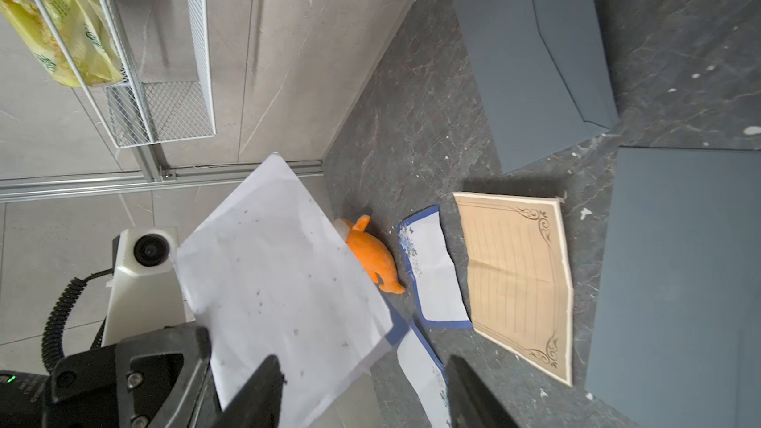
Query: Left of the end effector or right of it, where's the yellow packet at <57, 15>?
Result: left
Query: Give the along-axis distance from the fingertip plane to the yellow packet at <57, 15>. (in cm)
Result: 24.0 centimeters
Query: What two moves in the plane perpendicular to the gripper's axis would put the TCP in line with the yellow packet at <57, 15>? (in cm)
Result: left 27.9 centimeters; up 10.5 centimeters
